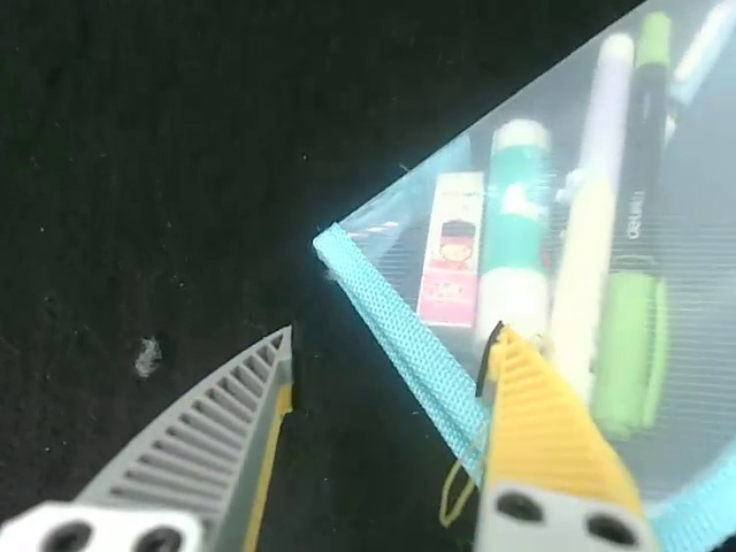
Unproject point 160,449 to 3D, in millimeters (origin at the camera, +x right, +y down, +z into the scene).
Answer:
(-33, 31, 90)

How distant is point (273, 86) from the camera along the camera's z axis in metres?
0.183

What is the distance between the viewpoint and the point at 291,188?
18.3 cm

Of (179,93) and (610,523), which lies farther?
(179,93)

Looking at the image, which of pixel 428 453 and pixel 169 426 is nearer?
pixel 169 426

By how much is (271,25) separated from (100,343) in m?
0.125

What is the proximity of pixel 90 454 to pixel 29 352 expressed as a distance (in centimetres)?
4.1

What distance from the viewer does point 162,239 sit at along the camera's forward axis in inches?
7.10

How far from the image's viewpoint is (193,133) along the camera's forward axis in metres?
0.181

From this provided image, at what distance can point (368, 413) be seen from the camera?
18.7cm

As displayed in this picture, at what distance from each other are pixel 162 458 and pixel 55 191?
13.0 cm

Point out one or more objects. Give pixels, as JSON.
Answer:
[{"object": "stationery", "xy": [516, 219]}]

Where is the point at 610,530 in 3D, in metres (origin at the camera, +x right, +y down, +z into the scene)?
(0.036, 0.037, 0.075)

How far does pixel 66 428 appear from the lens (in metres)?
0.179

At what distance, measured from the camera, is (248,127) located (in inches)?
7.17

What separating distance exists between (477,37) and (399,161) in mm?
53

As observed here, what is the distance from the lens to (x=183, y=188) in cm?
18.1
